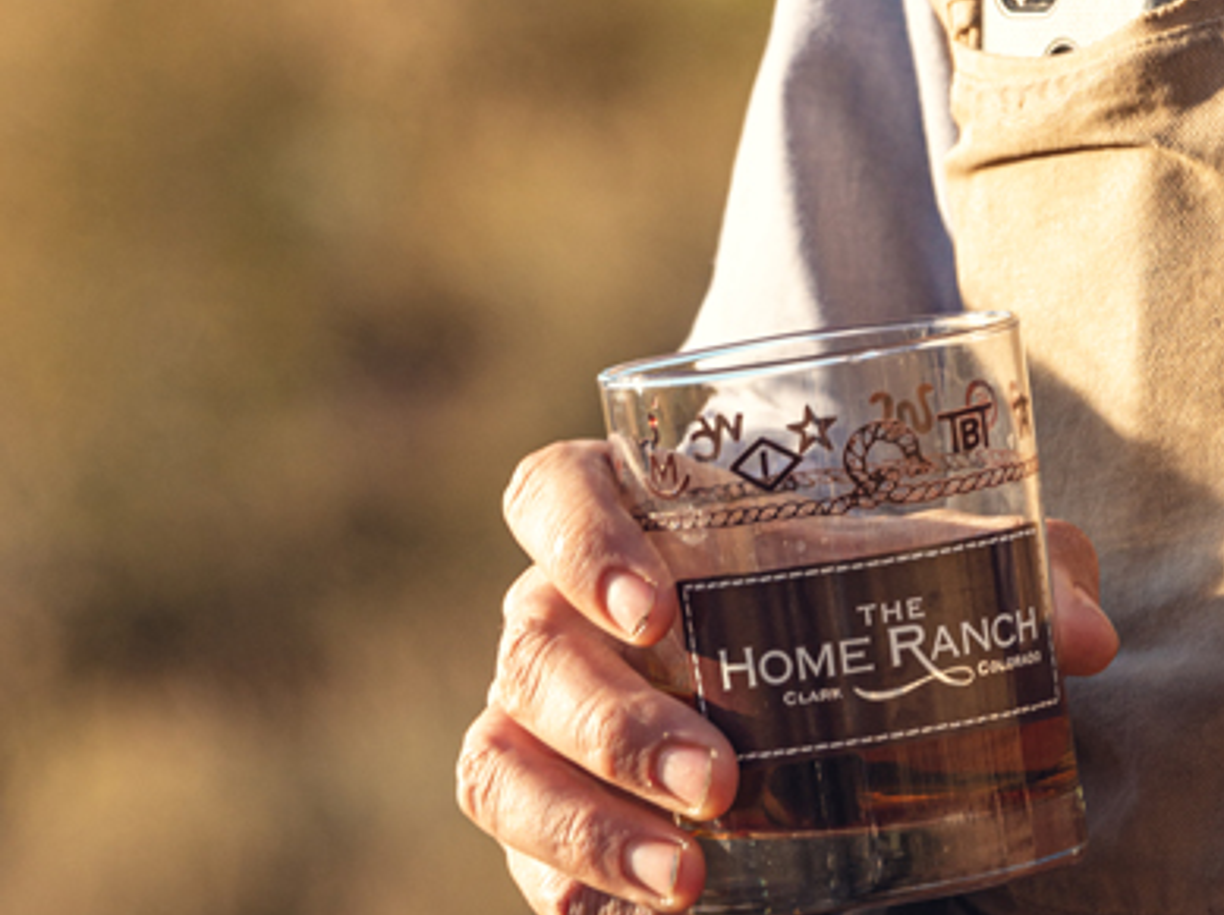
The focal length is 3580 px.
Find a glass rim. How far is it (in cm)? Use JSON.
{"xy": [800, 350], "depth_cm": 74.6}
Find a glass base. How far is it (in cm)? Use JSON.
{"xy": [888, 856], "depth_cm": 73.1}
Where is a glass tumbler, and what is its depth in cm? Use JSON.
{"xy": [860, 608], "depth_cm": 72.8}
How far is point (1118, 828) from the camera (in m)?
0.805
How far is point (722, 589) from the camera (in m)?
0.739
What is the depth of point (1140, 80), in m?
0.804
